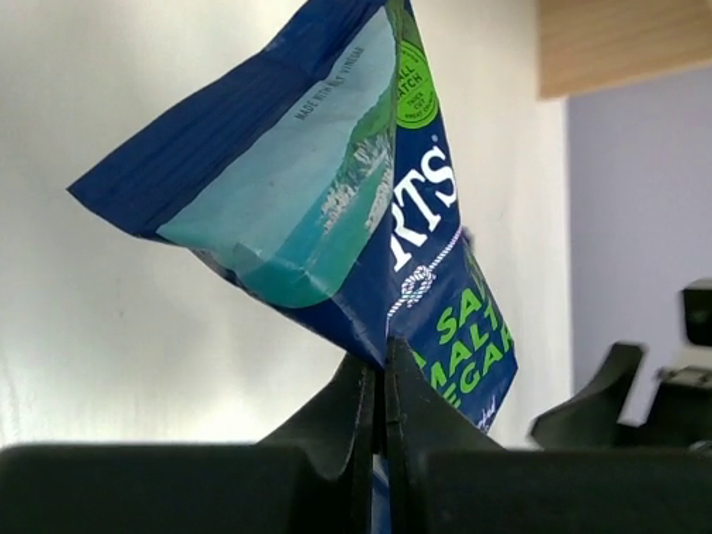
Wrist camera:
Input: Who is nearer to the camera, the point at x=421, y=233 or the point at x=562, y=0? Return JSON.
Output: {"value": "point at x=421, y=233"}
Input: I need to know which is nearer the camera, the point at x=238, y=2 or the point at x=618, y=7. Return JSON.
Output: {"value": "point at x=238, y=2"}
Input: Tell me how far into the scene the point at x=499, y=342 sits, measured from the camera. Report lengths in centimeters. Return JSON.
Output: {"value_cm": 19.3}
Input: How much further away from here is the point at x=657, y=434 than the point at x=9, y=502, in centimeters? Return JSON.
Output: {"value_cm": 27.6}
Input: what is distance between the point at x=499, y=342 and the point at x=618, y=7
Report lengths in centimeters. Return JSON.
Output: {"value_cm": 54.3}
